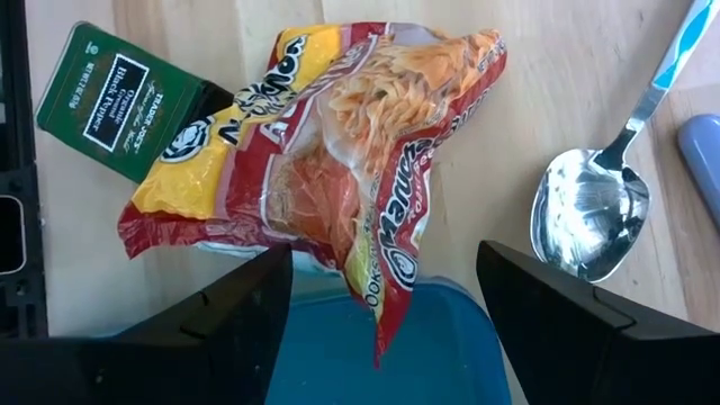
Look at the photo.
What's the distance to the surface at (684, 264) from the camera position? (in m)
Approx. 0.150 meters.

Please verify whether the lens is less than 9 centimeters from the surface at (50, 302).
No.

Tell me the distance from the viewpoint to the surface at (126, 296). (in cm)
Approx. 21.0 centimeters.

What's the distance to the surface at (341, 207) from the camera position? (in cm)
Approx. 9.2 centimeters.

